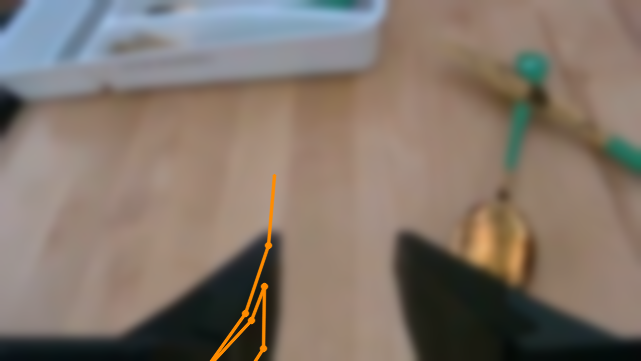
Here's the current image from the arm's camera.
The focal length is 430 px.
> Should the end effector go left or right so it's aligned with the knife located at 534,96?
From what I can see, right.
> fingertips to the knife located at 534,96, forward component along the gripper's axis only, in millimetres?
Approximately 168 mm.
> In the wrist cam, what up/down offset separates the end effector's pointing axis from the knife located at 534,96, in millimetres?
Just 16 mm up.
